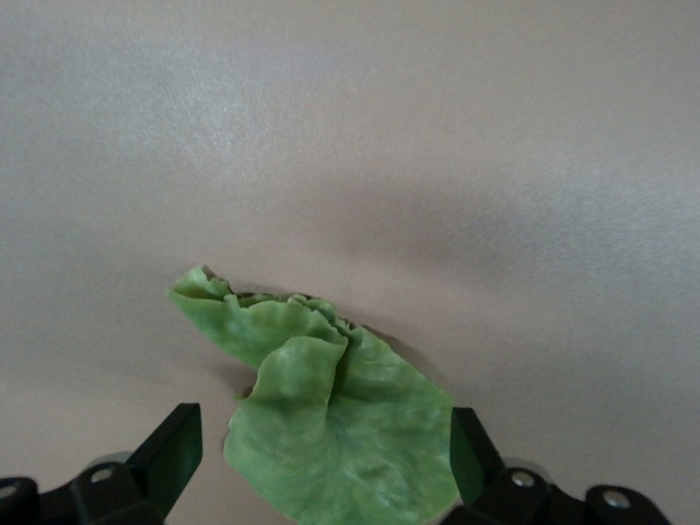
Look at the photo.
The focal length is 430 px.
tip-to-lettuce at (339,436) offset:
Right 0.2 inches / down 0.5 inches / forward 0.8 inches
